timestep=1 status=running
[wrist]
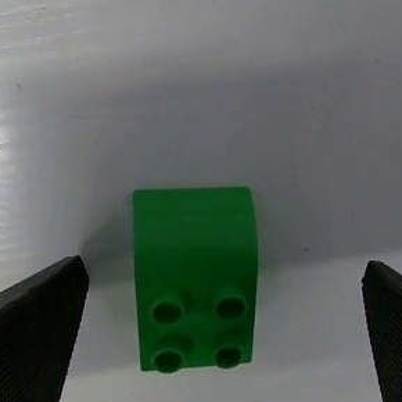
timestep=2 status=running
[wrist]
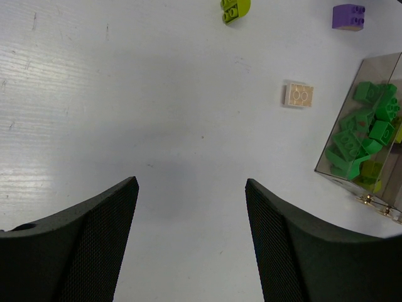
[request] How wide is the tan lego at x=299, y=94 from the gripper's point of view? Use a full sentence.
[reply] Edge to edge, the tan lego at x=299, y=94 spans 32 millimetres.
